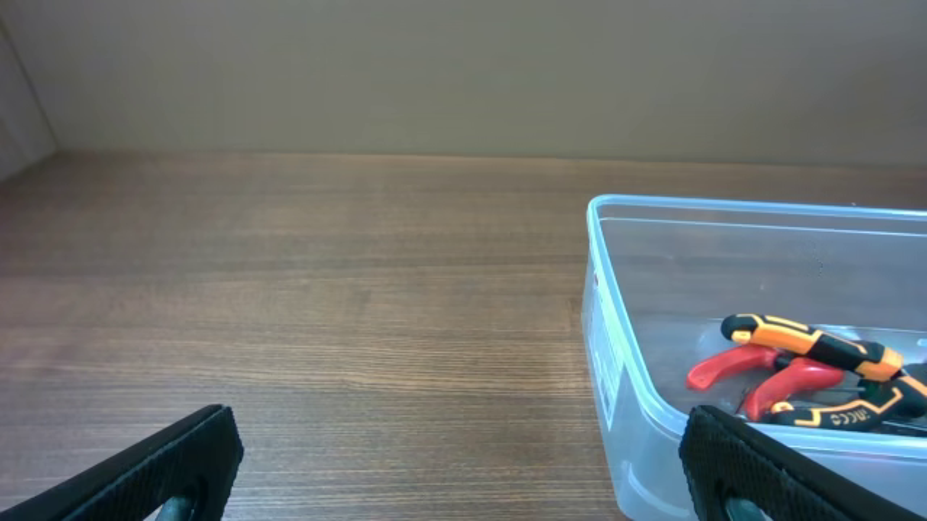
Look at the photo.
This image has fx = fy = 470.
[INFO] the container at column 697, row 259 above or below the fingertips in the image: above
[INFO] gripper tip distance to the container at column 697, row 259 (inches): 11
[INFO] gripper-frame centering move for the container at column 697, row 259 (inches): right by 6; down by 3
